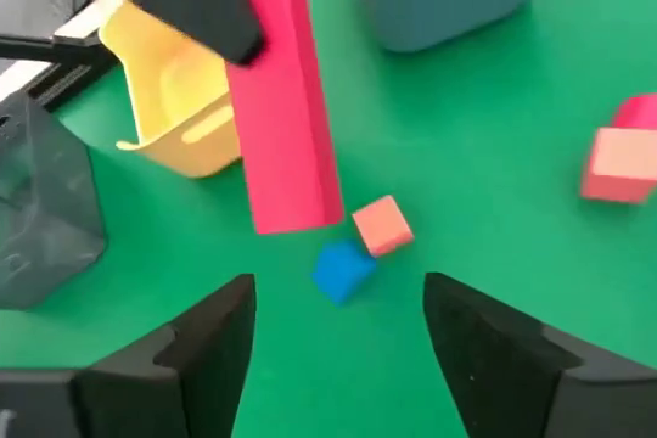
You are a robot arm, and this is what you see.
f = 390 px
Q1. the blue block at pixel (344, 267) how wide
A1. About 3.9cm

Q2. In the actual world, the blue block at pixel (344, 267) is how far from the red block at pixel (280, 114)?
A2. About 16.3cm

